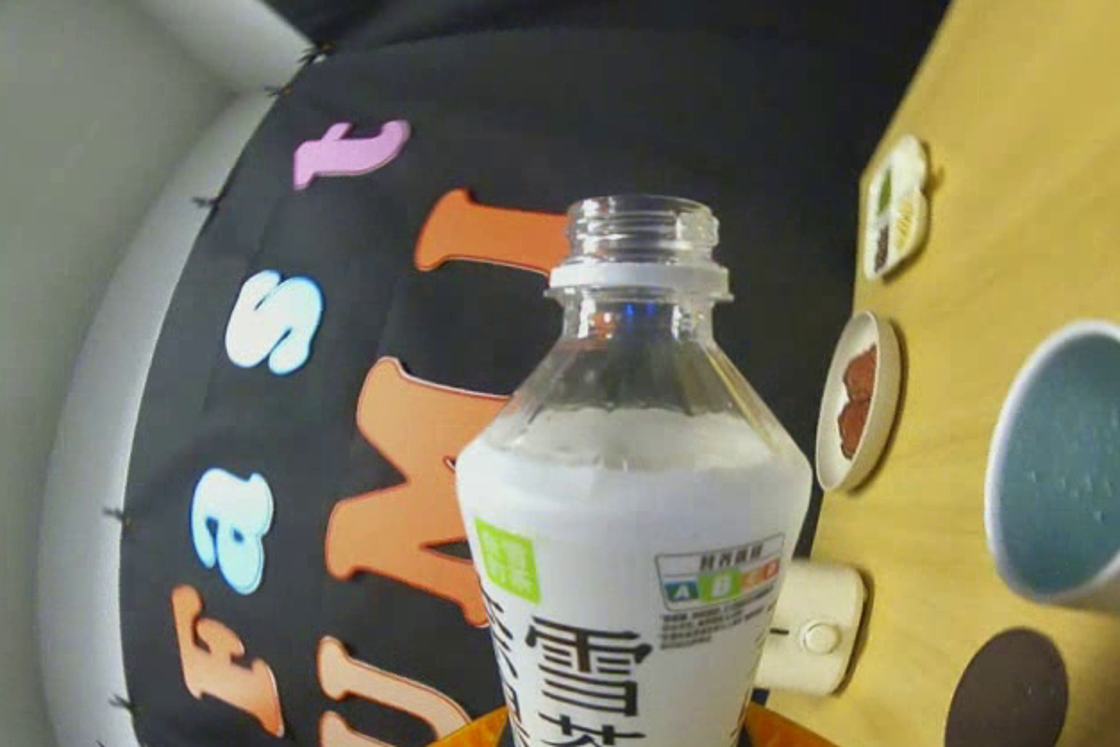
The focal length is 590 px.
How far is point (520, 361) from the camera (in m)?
0.742
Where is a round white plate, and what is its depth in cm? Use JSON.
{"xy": [842, 472], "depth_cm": 53.2}
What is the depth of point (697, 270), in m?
0.085
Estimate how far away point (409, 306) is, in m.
0.782
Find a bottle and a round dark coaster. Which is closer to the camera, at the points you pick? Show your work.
Bottle: pixel (635, 478), depth: about 7.5 cm
Round dark coaster: pixel (1008, 705), depth: about 20.9 cm
Comparison: 7.5 < 20.9
Closer to the camera: bottle
